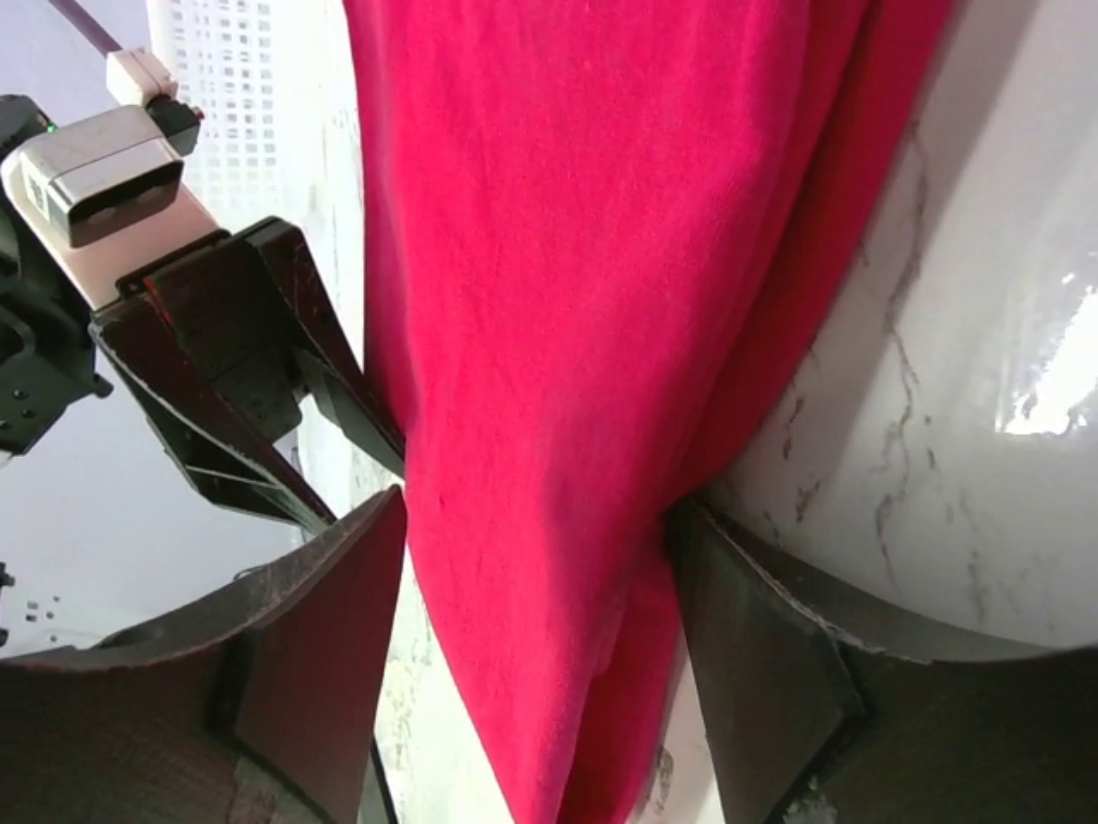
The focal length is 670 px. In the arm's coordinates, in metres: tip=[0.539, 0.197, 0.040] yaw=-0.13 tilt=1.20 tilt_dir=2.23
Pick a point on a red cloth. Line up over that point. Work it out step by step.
Red cloth: pixel (620, 193)
Spot straight below the gripper: (560, 503)
Offset right in the image ≈ 0.021 m
Offset up in the image ≈ 0.065 m
Image right, in the arm's axes = (cos(yaw), sin(yaw)) = (cos(-0.13), sin(-0.13)) = (0.992, -0.130)
Image up, in the arm's axes = (-sin(yaw), cos(yaw)) = (0.130, 0.992)
Move = offset right × image right + offset up × image up = 0.021 × (0.992, -0.130) + 0.065 × (0.130, 0.992) = (0.029, 0.062) m
New position = tip + move = (0.539, 0.197) + (0.029, 0.062) = (0.568, 0.259) m
Length of the move = √(0.029² + 0.062²) = 0.068 m
Lined up to begin with (within 0.02 m)? 0.068 ≥ 0.02, so no
